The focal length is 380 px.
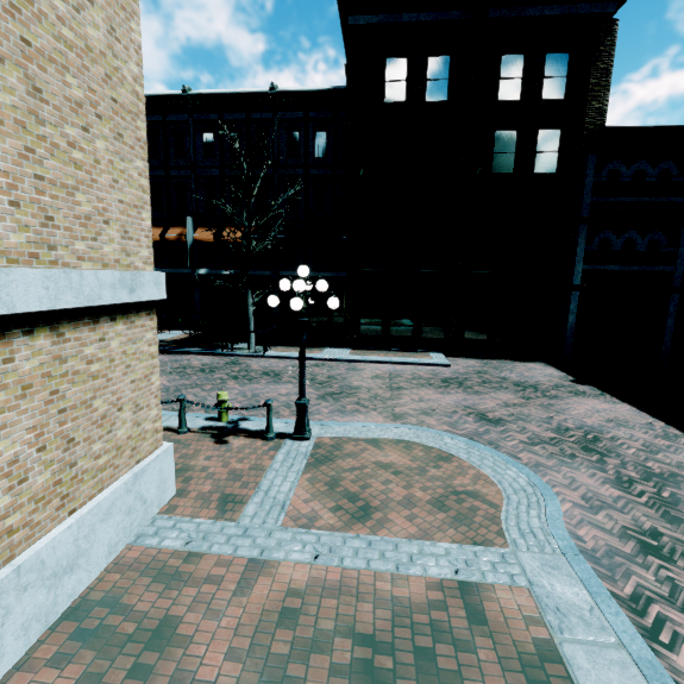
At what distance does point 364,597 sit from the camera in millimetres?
4253

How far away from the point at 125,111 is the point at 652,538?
9257 millimetres

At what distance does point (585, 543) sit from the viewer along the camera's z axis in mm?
5457

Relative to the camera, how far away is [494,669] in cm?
352

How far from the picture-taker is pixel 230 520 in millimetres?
5501

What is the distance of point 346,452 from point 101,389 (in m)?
4.68

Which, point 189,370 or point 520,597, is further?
point 189,370

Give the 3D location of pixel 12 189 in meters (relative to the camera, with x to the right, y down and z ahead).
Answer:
(-2.90, -1.34, 3.30)

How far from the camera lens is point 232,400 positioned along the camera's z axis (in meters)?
11.1

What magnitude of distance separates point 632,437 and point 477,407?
11.7 feet

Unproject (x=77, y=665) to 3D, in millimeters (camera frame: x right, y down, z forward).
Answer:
(-2388, 2926, 3413)

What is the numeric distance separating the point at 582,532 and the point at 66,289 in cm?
739

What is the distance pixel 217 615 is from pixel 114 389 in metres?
2.84

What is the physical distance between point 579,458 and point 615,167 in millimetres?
14058

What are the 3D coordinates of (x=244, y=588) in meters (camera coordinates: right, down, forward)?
(-1.11, 2.81, 4.33)

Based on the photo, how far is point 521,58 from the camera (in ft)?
53.7

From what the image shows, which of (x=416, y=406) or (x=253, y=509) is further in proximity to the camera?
(x=416, y=406)

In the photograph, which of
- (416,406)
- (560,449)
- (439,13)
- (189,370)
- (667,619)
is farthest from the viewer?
(439,13)

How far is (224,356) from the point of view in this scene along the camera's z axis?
16957 millimetres

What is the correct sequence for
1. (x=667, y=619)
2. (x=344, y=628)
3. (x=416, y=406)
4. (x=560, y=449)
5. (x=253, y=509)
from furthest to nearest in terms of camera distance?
(x=416, y=406) → (x=560, y=449) → (x=253, y=509) → (x=667, y=619) → (x=344, y=628)

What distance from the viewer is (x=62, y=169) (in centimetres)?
381

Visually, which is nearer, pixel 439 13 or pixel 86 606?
pixel 86 606

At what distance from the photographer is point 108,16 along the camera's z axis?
171 inches
